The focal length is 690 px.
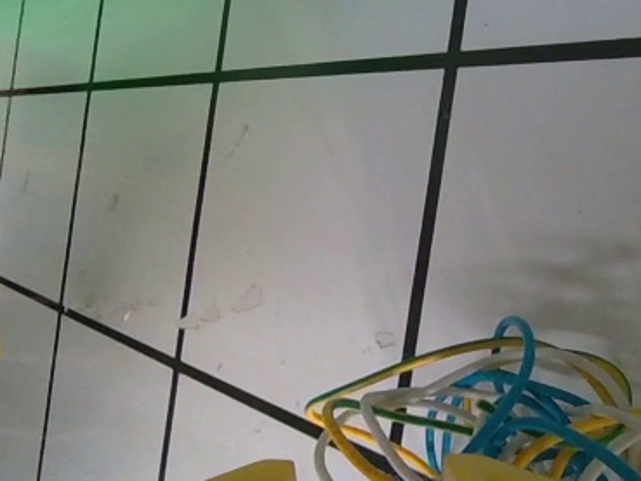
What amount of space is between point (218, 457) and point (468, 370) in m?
0.114

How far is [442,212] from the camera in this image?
162mm

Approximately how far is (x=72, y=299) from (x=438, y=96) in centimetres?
20.5

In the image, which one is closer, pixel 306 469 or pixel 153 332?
pixel 306 469

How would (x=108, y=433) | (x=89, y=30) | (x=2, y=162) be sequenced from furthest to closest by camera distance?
(x=2, y=162) → (x=89, y=30) → (x=108, y=433)

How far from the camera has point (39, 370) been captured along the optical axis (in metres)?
0.324

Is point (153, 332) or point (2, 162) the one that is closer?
point (153, 332)

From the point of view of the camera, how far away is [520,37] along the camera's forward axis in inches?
5.90

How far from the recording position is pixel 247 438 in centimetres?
20.9

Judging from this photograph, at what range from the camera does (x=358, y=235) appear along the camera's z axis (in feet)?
0.595

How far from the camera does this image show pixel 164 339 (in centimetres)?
24.7

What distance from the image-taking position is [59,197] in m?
0.323

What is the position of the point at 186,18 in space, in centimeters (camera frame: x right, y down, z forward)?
(-4.9, -8.1, 25.3)

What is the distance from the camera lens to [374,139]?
7.08 inches

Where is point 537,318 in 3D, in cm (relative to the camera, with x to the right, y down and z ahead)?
(4.6, 1.6, 14.2)

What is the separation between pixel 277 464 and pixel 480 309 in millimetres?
78

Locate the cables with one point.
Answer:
(527,398)
